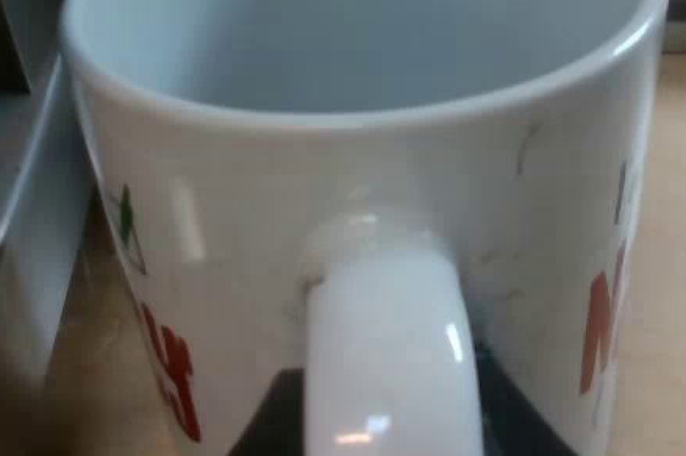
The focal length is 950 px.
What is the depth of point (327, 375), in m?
0.090
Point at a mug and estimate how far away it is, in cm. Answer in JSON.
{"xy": [364, 97], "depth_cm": 17.3}
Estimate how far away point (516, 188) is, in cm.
11.0
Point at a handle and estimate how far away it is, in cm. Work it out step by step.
Location: (393, 414)
Opposite edges: (305, 407), (479, 404)
Span in pixels = √((479 − 305)² + (407 − 404)²) = 174 px
Actual span ≈ 1.6 cm
Distance = focal length × actual span / span in pixels = 950 × 1.6 / 174 = 8.7 cm
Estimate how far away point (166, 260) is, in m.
0.121
